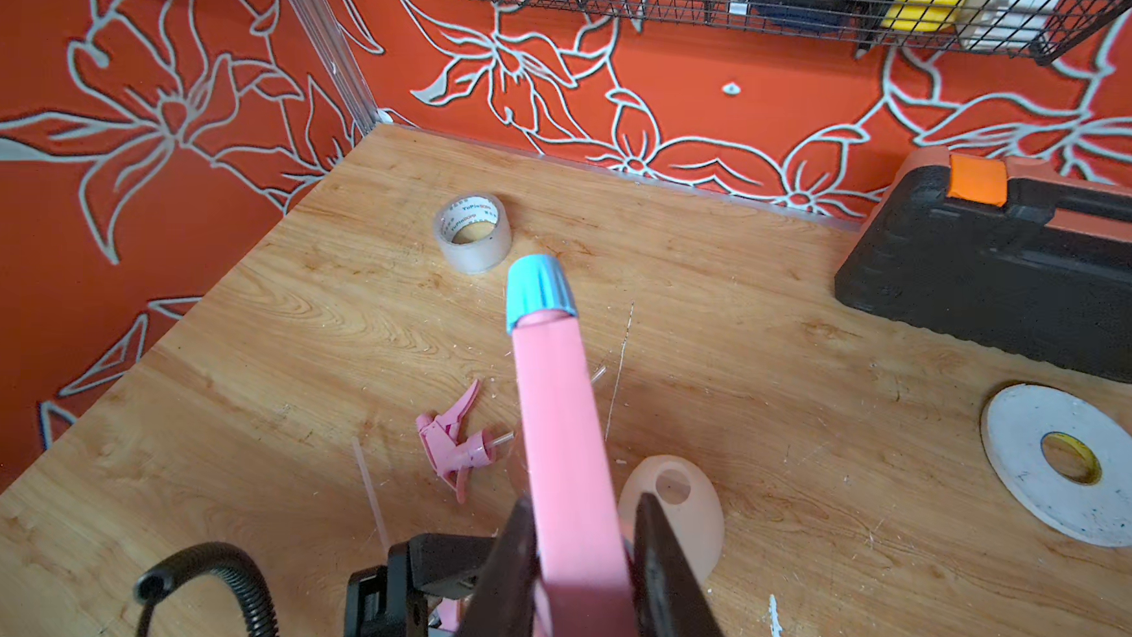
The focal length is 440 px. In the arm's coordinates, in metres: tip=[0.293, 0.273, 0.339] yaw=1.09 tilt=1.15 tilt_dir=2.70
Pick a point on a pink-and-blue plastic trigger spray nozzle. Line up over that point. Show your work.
Pink-and-blue plastic trigger spray nozzle: pixel (559, 404)
Spot straight below the gripper: (591, 519)
Error right in the picture ≈ -0.005 m
Error up in the picture ≈ 0.016 m
Picture right, in the arm's axes = (cos(yaw), sin(yaw)) = (cos(1.09), sin(1.09)) = (0.462, 0.887)
Picture up, in the arm's axes = (-sin(yaw), cos(yaw)) = (-0.887, 0.462)
Move = error right · picture right + error up · picture up = -0.005 · (0.462, 0.887) + 0.016 · (-0.887, 0.462) = (-0.017, 0.003) m
Goal = tip + move = (0.293, 0.273) + (-0.017, 0.003) = (0.276, 0.276) m
Distance to move = √((-0.017)² + 0.003²) = 0.017 m
Lined up already (within 0.02 m)? 0.017 < 0.02, so yes
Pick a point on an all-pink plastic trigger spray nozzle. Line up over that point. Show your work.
All-pink plastic trigger spray nozzle: pixel (451, 437)
Spot straight below the gripper: (591, 519)
Error right in the picture ≈ -0.166 m
Error up in the picture ≈ 0.130 m
Picture right, in the arm's axes = (cos(yaw), sin(yaw)) = (cos(1.09), sin(1.09)) = (0.462, 0.887)
Picture up, in the arm's axes = (-sin(yaw), cos(yaw)) = (-0.887, 0.462)
Move = error right · picture right + error up · picture up = -0.166 · (0.462, 0.887) + 0.130 · (-0.887, 0.462) = (-0.192, -0.087) m
Goal = tip + move = (0.293, 0.273) + (-0.192, -0.087) = (0.101, 0.186) m
Distance to move = √((-0.192)² + (-0.087)²) = 0.211 m
Lined up already (within 0.02 m)? 0.211 ≥ 0.02, so no
